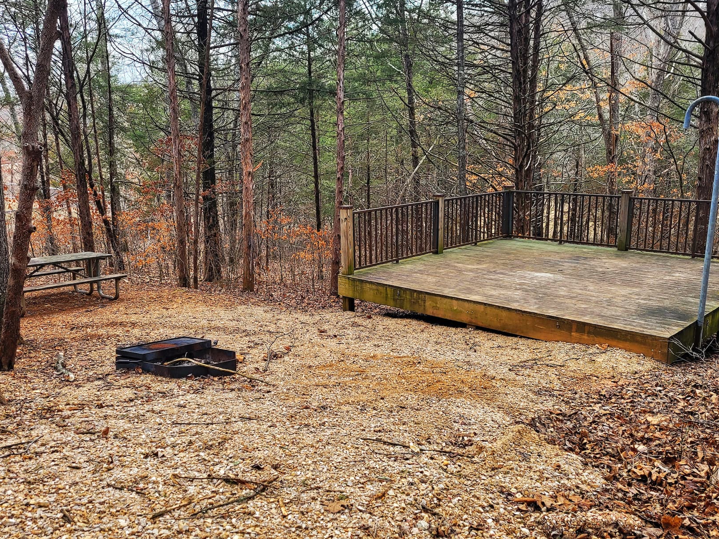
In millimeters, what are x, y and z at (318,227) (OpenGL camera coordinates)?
(-1310, 1348, -17828)

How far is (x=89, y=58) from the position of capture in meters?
13.4

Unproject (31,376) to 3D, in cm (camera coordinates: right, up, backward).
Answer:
(-294, -97, -492)

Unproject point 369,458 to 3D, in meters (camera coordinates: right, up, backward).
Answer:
(0.06, -1.11, -3.19)

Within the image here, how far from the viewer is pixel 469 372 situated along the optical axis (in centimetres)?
514

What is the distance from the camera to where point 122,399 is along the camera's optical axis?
167 inches

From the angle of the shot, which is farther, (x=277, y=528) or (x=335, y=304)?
(x=335, y=304)

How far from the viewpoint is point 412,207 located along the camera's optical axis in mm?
8922

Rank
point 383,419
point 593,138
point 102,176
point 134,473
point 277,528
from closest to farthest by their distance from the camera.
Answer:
point 277,528, point 134,473, point 383,419, point 102,176, point 593,138

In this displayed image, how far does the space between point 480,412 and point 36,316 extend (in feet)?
22.7

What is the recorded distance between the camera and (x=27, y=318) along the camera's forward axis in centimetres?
788

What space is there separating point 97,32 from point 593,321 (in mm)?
13883

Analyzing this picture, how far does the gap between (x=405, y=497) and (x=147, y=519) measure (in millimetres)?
1237

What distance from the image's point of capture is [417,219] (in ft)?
30.9

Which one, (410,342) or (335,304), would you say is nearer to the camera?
(410,342)

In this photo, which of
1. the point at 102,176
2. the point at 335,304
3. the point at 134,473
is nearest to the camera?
the point at 134,473

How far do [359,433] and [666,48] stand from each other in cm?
1860

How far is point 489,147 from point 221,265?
7.77 metres

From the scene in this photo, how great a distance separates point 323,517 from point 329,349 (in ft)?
12.0

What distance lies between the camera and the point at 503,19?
13509 millimetres

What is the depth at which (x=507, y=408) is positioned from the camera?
4164 millimetres

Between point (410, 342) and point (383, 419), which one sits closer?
point (383, 419)

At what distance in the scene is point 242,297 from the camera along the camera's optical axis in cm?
1057
